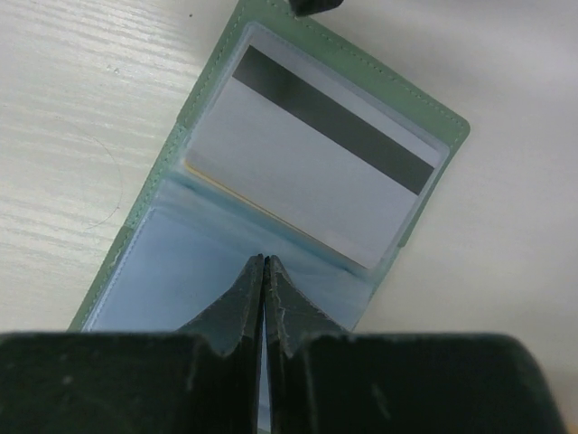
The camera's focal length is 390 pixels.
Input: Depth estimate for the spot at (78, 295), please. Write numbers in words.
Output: fourteen centimetres
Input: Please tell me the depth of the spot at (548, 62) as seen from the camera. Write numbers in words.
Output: eighteen centimetres
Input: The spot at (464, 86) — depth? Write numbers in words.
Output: seventeen centimetres
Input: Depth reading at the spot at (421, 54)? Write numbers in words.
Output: sixteen centimetres
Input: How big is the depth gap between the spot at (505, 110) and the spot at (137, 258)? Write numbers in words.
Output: three centimetres
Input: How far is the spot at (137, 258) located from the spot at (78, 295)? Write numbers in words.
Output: three centimetres
